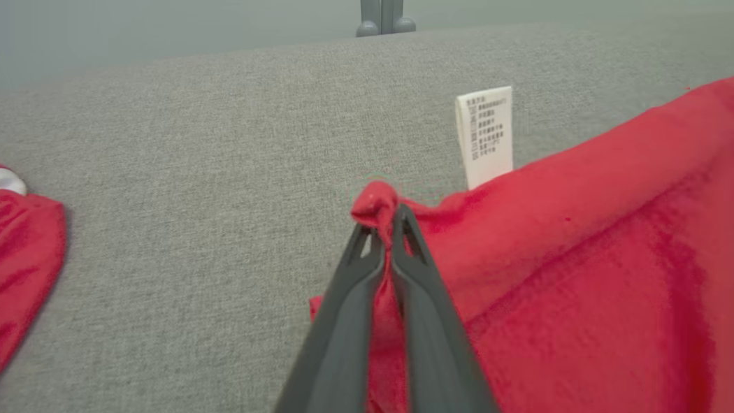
The spot at pixel (x=144, y=358) is how far from the spot at pixel (x=356, y=45) in inches?

9.8

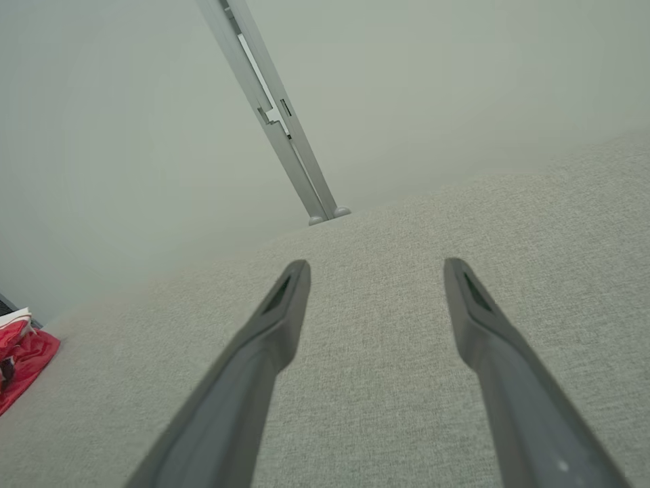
The spot at pixel (x=644, y=404) is how far from the spot at pixel (x=138, y=152) in inches?

35.1

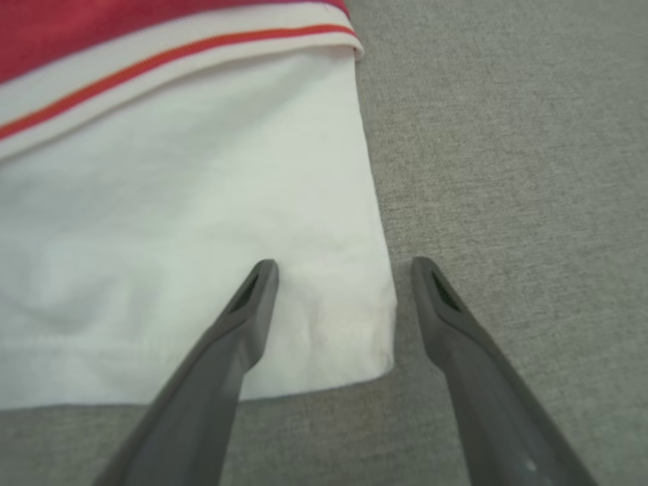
The spot at pixel (x=210, y=168) is how far from the spot at pixel (x=335, y=103) in inches?

2.0

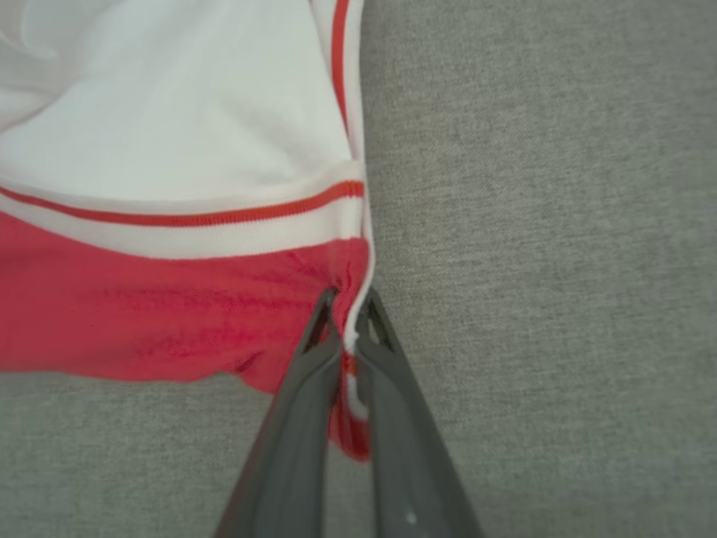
The spot at pixel (x=206, y=104) is how far from the spot at pixel (x=694, y=340) in inches?

6.3

